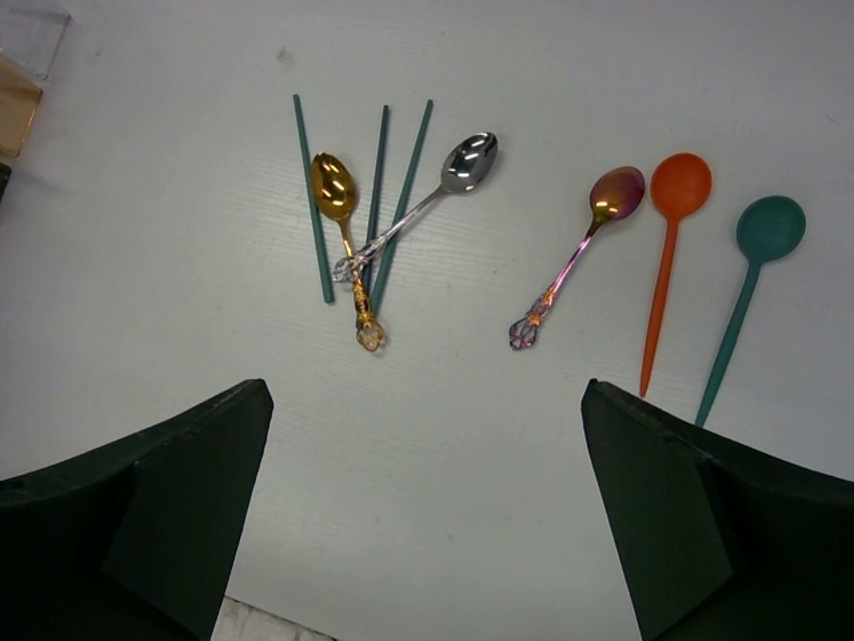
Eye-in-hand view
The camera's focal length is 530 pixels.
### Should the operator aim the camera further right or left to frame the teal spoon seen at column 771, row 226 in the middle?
right

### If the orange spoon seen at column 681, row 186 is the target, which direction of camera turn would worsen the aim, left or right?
left

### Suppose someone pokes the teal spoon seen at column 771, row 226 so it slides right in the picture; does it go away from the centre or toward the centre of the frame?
away from the centre

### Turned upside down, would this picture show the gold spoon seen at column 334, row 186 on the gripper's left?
no

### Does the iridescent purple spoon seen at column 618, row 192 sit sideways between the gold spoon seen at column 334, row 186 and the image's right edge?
yes

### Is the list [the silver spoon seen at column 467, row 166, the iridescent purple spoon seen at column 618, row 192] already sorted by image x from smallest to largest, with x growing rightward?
yes

